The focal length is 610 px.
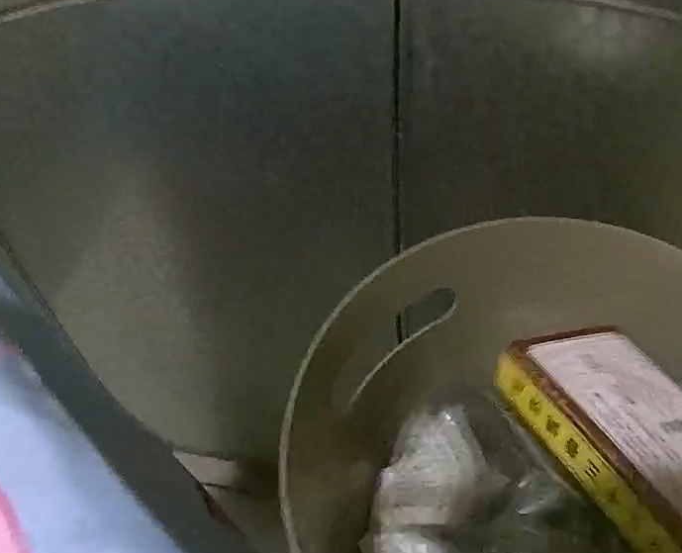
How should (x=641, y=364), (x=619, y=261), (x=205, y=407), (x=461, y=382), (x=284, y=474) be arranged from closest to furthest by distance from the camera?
1. (x=284, y=474)
2. (x=641, y=364)
3. (x=619, y=261)
4. (x=461, y=382)
5. (x=205, y=407)

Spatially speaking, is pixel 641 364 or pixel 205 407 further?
pixel 205 407

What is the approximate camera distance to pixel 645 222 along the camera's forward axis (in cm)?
32.6

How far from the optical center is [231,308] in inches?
19.49

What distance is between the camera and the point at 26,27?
1.099 ft

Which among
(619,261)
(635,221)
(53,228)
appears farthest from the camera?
(53,228)

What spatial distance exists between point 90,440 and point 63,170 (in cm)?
31.5

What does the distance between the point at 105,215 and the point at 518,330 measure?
329mm

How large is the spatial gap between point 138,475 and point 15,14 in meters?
0.324

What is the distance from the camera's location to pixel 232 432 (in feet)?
2.199

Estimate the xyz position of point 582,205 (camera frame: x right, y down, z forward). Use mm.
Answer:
(138, -46, 334)

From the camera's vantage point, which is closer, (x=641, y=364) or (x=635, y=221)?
(x=641, y=364)

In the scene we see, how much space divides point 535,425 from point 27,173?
16.50 inches

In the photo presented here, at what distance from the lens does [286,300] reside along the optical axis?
471mm

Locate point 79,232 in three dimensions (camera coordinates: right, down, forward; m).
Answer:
(-0.217, -0.045, 0.472)

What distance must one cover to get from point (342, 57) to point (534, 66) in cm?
9.8

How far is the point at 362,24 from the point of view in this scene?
11.63 inches

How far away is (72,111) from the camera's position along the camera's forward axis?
1.245 feet

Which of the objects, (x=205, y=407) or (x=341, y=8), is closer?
(x=341, y=8)

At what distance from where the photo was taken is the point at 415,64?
30.5 centimetres

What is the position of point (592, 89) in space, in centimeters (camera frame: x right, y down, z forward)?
(12.2, -10.2, 28.3)

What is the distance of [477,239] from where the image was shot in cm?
24.8

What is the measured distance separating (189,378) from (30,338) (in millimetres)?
400
